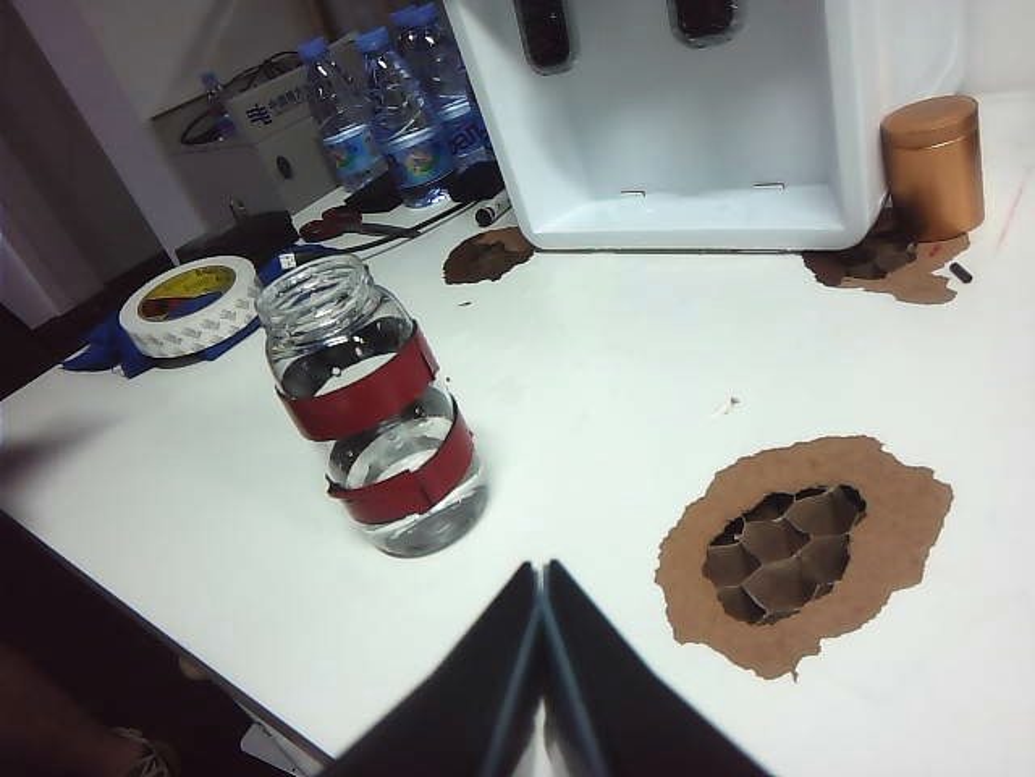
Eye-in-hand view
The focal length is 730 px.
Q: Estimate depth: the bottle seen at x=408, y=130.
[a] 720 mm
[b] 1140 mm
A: a
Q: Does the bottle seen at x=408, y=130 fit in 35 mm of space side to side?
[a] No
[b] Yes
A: a
